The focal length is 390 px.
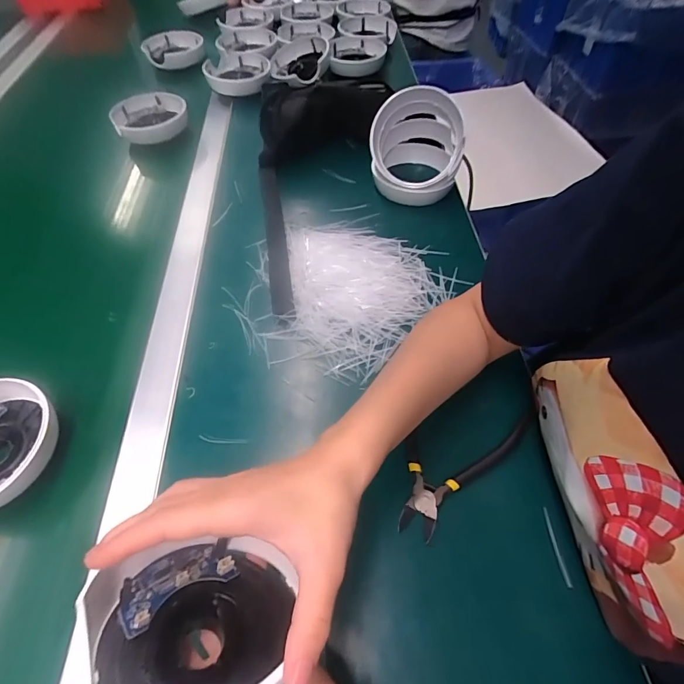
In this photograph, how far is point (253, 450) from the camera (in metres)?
0.36

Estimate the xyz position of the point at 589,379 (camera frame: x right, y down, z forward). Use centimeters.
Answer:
(14.9, 2.3, 23.8)

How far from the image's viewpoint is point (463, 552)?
30.3cm

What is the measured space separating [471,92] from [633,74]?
811 mm

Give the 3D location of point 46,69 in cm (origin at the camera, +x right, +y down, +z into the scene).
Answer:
(-75.5, -69.5, 100.8)

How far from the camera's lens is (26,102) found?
1.05 metres

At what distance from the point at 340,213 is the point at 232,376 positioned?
0.28m

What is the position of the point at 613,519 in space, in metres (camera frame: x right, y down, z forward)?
(0.163, 0.106, 0.237)

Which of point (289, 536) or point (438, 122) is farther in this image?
point (438, 122)

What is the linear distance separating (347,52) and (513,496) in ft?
2.71

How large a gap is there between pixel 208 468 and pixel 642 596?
0.31 m

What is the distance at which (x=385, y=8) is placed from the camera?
853mm

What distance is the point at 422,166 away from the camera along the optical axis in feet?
1.98

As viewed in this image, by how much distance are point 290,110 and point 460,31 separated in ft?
3.12

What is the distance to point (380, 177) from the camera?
54.1 centimetres

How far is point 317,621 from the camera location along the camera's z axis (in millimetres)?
180

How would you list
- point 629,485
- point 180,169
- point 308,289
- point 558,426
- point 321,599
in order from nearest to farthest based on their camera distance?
1. point 321,599
2. point 629,485
3. point 558,426
4. point 308,289
5. point 180,169

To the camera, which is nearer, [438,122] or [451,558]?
[451,558]

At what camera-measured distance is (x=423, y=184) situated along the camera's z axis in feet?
1.72

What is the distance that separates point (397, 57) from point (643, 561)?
3.206ft

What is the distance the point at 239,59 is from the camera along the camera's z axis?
73.8cm

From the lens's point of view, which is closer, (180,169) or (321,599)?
(321,599)

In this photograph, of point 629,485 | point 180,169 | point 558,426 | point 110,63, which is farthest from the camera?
point 110,63
